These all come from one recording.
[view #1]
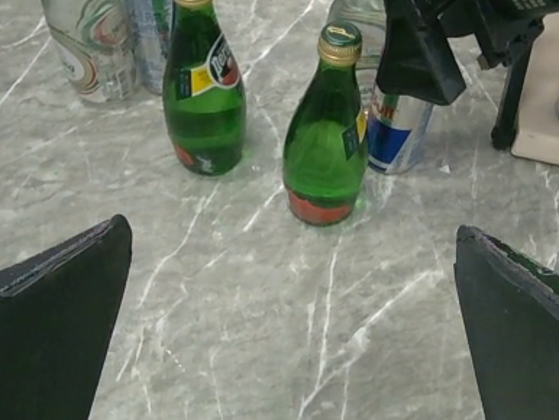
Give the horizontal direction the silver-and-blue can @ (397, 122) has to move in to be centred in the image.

Left

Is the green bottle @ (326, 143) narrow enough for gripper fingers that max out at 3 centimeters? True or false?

False

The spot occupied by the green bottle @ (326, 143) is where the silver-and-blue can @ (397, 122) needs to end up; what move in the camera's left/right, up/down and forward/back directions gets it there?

6.0 centimeters left / 2.1 centimeters down / 6.4 centimeters back

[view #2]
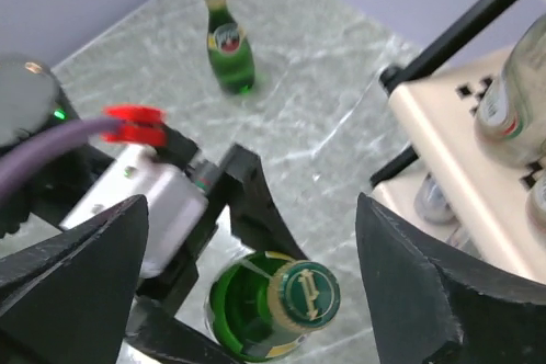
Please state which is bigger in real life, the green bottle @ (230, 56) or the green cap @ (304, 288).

The green bottle

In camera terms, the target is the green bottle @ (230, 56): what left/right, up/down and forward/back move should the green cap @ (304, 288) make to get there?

6.5 centimeters left / 19.4 centimeters up / 45.9 centimeters forward

